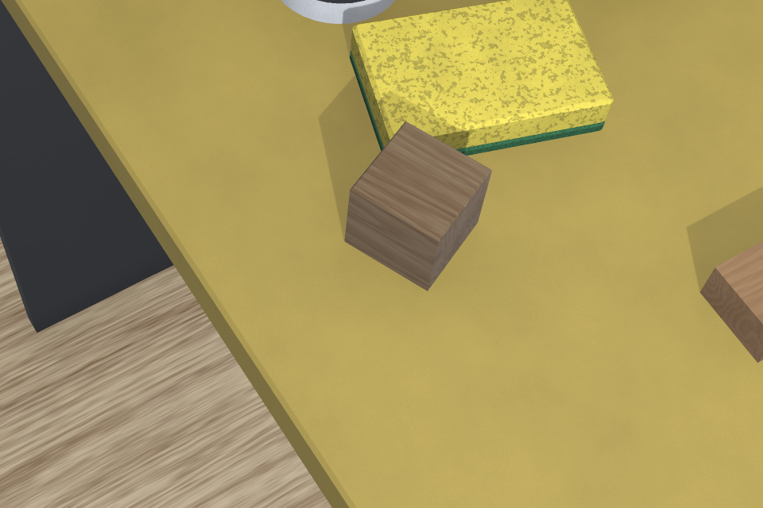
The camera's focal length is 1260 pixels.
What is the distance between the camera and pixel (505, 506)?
around 505 millimetres
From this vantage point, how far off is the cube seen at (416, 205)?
around 523 millimetres
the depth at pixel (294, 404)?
around 521 millimetres
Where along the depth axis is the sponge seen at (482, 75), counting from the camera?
around 587 millimetres
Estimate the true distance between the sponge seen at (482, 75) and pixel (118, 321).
around 771 millimetres
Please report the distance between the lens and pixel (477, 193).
around 534 millimetres
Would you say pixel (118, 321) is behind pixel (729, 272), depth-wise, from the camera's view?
yes
